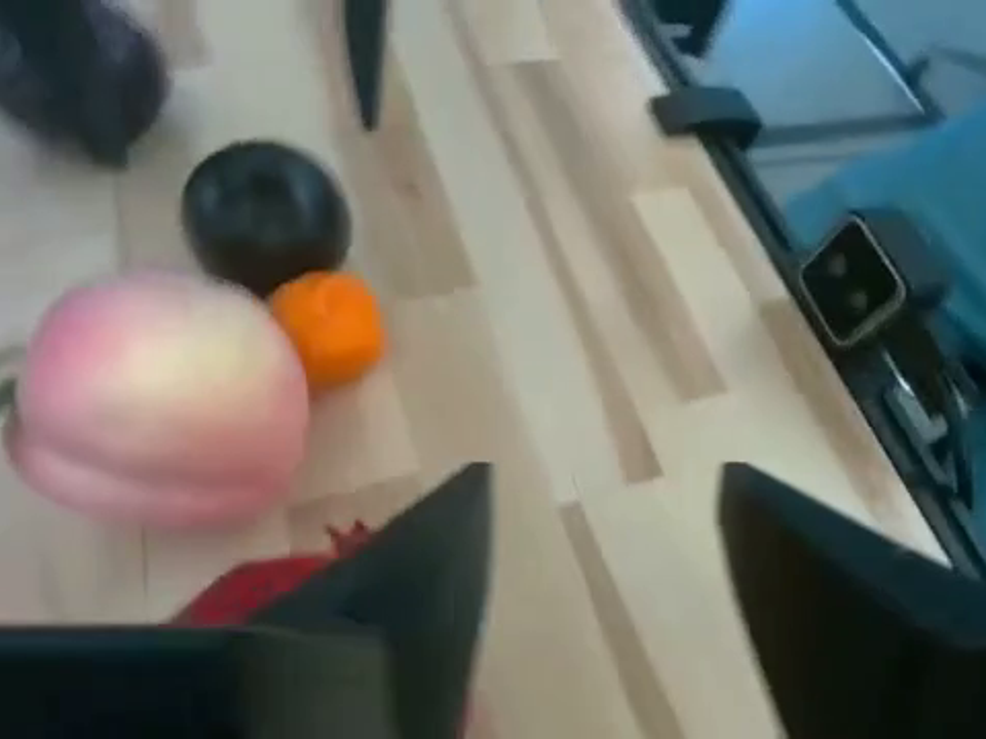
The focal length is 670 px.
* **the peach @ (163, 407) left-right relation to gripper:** left
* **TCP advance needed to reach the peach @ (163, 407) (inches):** 2.4
